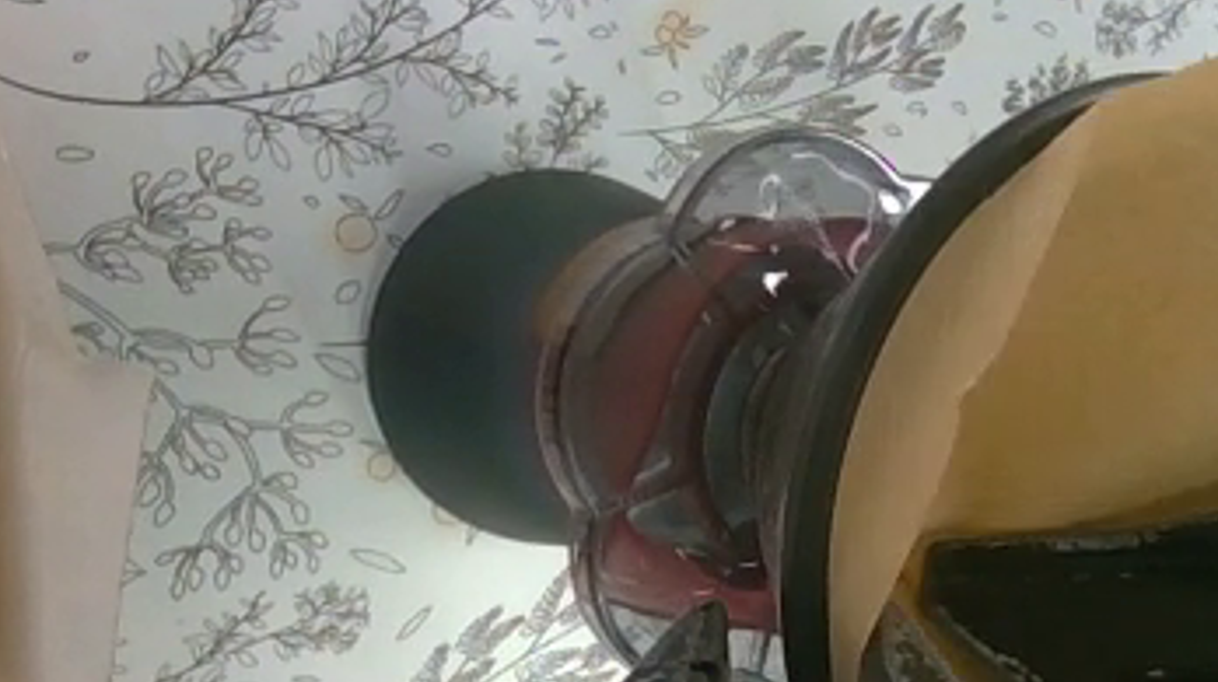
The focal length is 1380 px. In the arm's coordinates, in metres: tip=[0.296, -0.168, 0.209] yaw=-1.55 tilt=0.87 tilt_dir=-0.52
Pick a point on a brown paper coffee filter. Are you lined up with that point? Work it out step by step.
Brown paper coffee filter: at (1184, 327)
Where the gripper would land if lowered vertically: (347, 433)
Offset right in the image ≈ 0.056 m
Offset up in the image ≈ 0.032 m
Image right, in the arm's axes = (cos(yaw), sin(yaw)) = (cos(-1.55), sin(-1.55)) = (0.021, -1.000)
Image up, in the arm's axes = (-sin(yaw), cos(yaw)) = (1.000, 0.021)
Move = offset right × image right + offset up × image up = 0.056 × (0.021, -1.000) + 0.032 × (1.000, 0.021) = (0.033, -0.055) m
New position = tip + move = (0.296, -0.168) + (0.033, -0.055) = (0.329, -0.223) m
Distance to move = √(0.033² + (-0.055)²) = 0.064 m
Lined up (within 0.02 m)? 0.064 ≥ 0.02, so no
